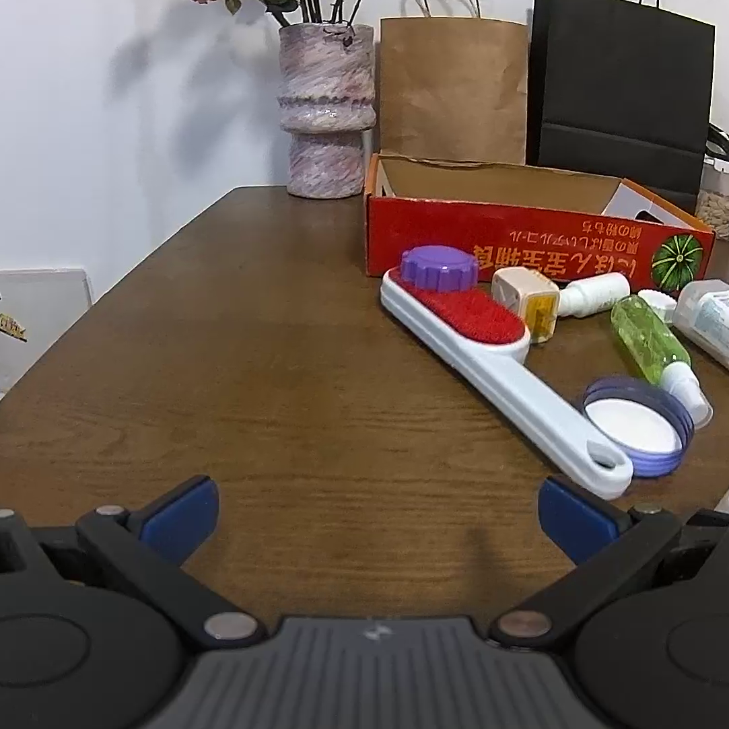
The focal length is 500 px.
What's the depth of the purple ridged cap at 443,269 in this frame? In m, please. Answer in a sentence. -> The range from the camera to the purple ridged cap at 443,269 is 0.318 m.
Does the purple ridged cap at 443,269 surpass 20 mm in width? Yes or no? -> yes
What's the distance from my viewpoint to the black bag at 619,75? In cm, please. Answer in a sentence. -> The camera is separated from the black bag at 619,75 by 52.5 cm.
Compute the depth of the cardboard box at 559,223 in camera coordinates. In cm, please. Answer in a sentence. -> The depth of the cardboard box at 559,223 is 38.2 cm.
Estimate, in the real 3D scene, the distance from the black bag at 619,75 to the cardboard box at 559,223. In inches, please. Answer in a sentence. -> The segment joining the black bag at 619,75 and the cardboard box at 559,223 has a length of 13.3 in.
